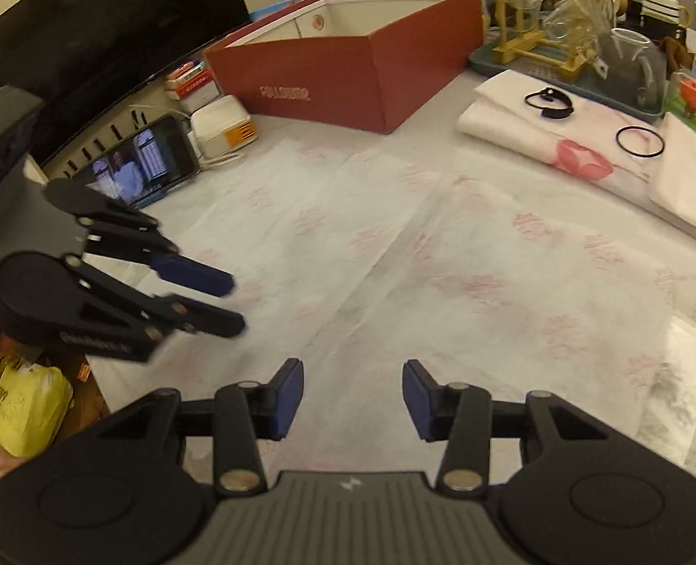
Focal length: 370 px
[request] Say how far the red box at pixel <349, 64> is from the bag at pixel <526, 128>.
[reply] 16.7 centimeters.
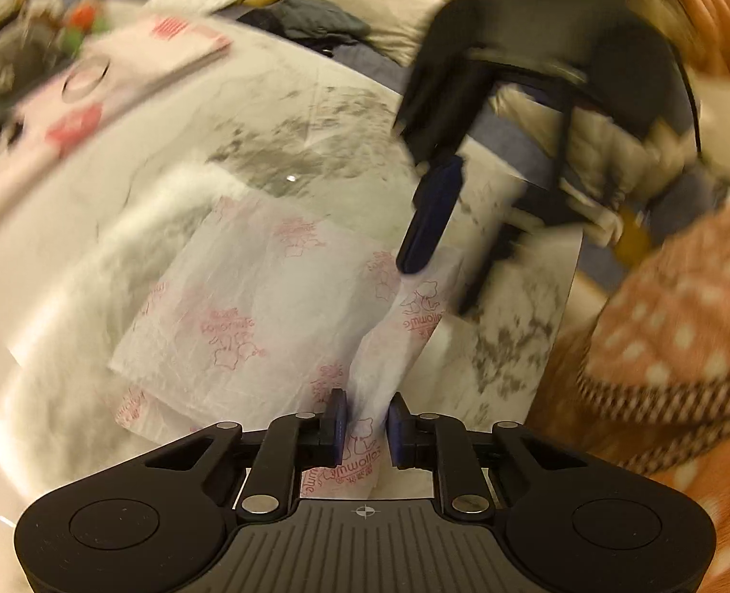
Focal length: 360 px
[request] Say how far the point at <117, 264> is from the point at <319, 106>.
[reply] 20.1 centimeters.
